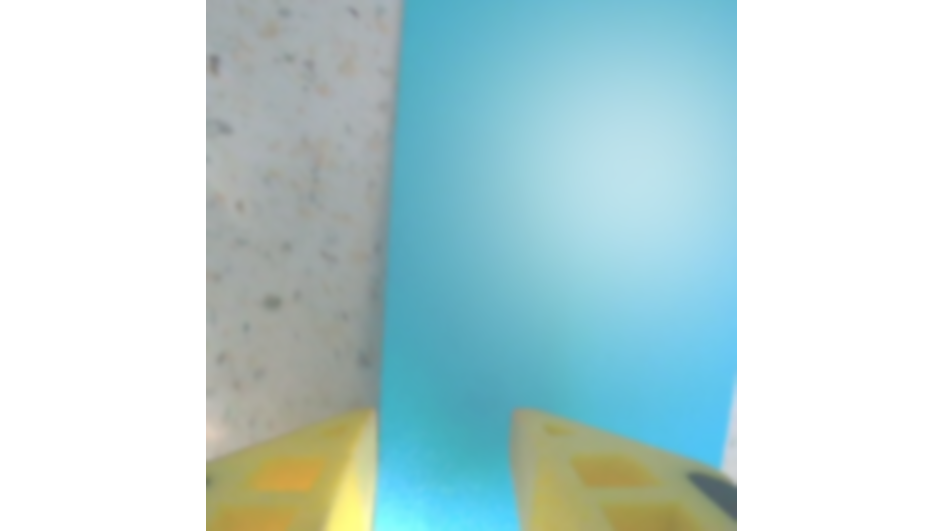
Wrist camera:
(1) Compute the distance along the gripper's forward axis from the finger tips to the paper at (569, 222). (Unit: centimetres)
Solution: 3.4cm
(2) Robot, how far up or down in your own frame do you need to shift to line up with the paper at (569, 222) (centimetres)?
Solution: up 3.5cm
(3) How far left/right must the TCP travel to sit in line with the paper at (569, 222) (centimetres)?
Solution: right 3.1cm
